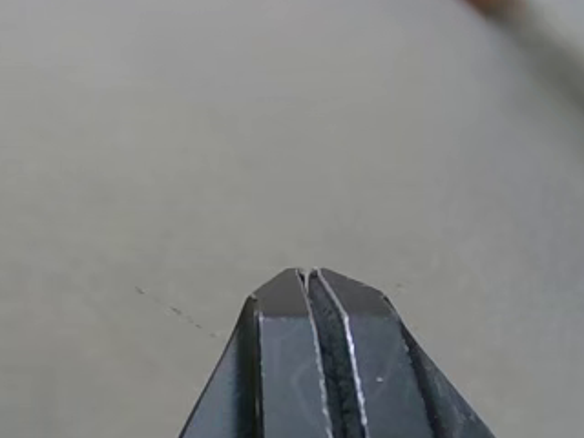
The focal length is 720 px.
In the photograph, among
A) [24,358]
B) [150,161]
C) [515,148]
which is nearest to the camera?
[24,358]

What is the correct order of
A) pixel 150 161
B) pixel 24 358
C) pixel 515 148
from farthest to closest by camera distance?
pixel 515 148 → pixel 150 161 → pixel 24 358

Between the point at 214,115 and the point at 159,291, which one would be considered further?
the point at 214,115

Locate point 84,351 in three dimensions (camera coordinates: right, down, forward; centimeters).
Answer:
(-5.5, 3.5, 18.5)

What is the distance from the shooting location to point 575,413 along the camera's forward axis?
256 mm

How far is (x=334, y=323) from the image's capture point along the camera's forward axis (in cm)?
7.6

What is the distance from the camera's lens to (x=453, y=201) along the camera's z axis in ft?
0.994

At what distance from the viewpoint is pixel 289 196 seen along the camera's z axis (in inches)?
10.38

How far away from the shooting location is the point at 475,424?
0.069 metres

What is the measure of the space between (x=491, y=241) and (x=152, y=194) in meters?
0.142

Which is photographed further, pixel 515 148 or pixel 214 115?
pixel 515 148

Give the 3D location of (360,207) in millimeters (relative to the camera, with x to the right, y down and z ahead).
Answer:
(25, -4, 275)

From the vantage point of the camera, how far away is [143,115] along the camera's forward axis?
0.257m

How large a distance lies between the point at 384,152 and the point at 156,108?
98mm

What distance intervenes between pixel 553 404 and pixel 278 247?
112mm

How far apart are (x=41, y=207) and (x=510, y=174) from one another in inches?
8.53

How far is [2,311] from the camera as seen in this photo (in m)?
0.182

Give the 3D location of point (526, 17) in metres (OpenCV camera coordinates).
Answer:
(0.147, -0.127, 0.467)

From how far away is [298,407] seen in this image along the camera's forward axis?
2.57 inches

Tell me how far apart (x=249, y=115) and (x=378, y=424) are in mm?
228

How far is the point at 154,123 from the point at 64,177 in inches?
1.84

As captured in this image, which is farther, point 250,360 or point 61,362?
point 61,362

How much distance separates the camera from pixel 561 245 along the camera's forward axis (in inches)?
12.51
